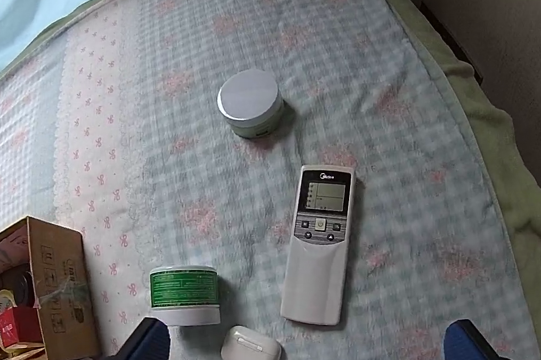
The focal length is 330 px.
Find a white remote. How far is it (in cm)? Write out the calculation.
Position in the image: (320, 247)
Opposite edges: (309, 324), (330, 165)
Apparent span = sqrt((330 - 309)^2 + (324 - 165)^2) = 160 px
Actual span ≈ 16.4 cm
Distance from the camera = focal length * actual span / apparent span = 330 * 16.4 / 160 = 33.8 cm
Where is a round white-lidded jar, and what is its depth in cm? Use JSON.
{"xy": [249, 103], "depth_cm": 33.9}
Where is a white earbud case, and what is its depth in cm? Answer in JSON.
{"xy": [251, 352], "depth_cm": 31.5}
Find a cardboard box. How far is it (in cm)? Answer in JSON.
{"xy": [62, 287], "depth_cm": 31.6}
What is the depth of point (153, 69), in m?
0.408
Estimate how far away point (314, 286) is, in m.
0.326
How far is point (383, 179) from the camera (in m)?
0.343
